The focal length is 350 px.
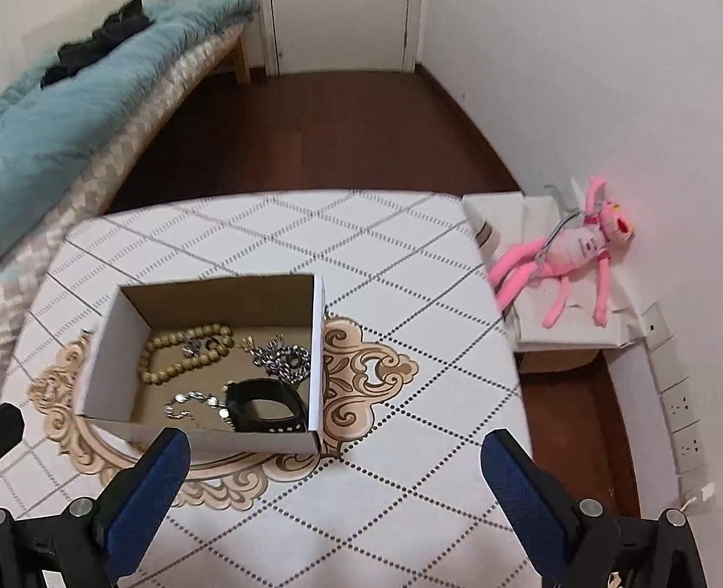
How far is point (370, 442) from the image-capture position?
0.258 meters

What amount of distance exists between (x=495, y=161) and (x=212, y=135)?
1.200 m

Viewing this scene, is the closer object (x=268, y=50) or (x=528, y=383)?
(x=528, y=383)

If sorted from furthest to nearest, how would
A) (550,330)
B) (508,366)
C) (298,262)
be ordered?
1. (550,330)
2. (298,262)
3. (508,366)

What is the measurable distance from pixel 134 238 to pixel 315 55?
6.665 feet

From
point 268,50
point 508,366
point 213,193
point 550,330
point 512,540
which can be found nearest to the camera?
point 512,540

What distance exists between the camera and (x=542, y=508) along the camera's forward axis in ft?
0.220

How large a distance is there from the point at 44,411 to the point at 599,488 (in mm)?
1034

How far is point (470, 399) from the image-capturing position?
28.2cm

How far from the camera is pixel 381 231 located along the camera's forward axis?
0.395 m

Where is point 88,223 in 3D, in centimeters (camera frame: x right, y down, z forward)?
(-40.0, -11.8, 40.3)

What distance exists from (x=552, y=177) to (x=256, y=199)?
859mm

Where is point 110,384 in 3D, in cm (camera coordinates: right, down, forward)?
(-20.3, 6.9, 22.6)

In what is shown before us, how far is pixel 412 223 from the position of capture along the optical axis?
1.332 feet

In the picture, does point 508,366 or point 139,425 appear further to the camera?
point 508,366

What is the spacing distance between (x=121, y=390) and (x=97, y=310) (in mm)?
136

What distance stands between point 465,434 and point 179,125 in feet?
6.056

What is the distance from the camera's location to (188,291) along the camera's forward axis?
10.42 inches

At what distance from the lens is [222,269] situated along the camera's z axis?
354mm

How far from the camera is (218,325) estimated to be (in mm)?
300

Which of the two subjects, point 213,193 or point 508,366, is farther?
point 213,193

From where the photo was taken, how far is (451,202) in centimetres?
43.5

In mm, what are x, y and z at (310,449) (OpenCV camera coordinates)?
(-36, 111, 233)
